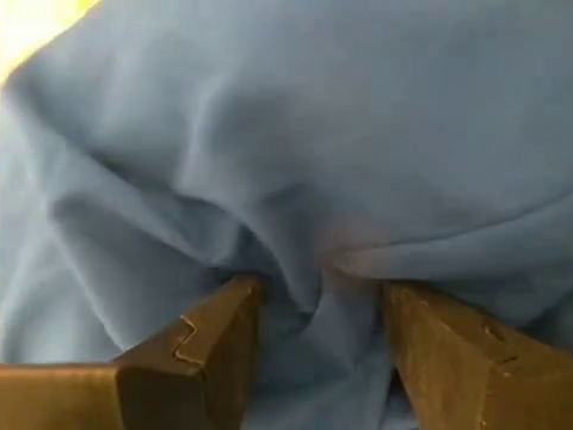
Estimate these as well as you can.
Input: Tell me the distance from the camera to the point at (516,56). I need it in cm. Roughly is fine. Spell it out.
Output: eight centimetres
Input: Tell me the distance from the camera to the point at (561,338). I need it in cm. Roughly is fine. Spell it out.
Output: eight centimetres
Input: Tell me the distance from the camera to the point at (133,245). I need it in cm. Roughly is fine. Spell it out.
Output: eleven centimetres
